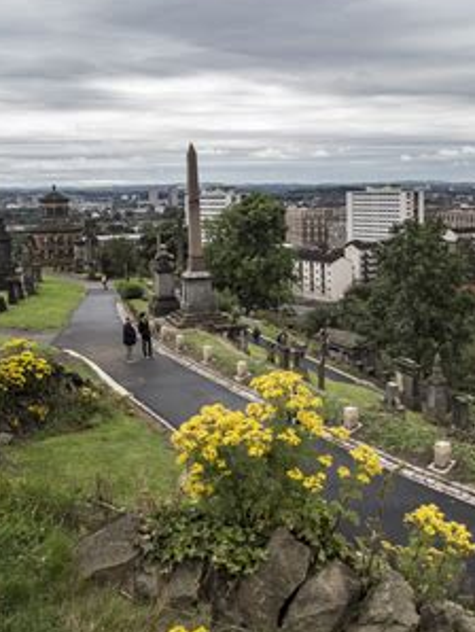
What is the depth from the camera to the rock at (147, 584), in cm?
606.2
